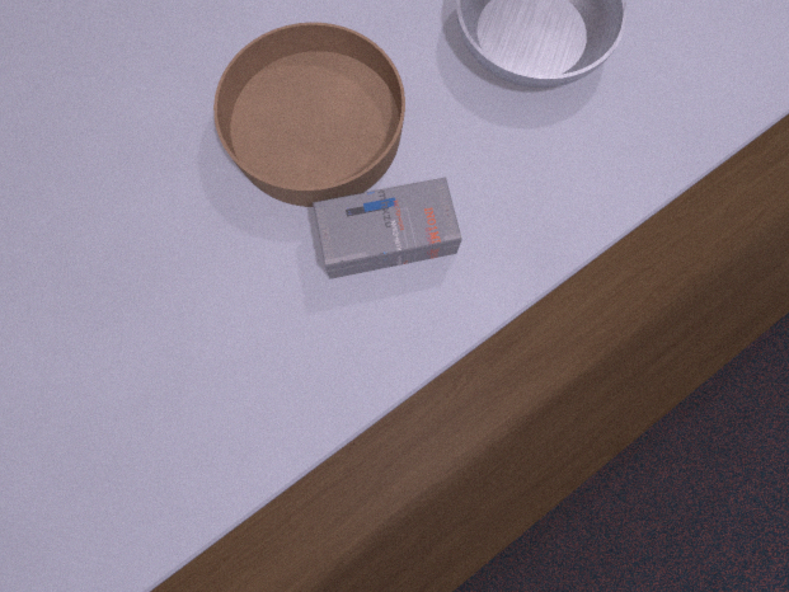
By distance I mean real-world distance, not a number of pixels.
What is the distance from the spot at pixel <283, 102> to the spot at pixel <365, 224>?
11.0 centimeters

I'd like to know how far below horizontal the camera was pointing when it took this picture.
77 deg

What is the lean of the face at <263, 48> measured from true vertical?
3 deg

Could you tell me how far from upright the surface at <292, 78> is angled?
90 deg

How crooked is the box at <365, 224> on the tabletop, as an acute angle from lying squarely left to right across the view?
12 deg

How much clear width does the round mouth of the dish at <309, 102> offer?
11.2 centimeters

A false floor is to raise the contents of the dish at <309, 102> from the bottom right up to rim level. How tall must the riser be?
2.2 centimeters

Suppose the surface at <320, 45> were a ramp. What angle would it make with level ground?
84 deg

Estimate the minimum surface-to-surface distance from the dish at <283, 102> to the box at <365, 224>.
0.6 centimeters

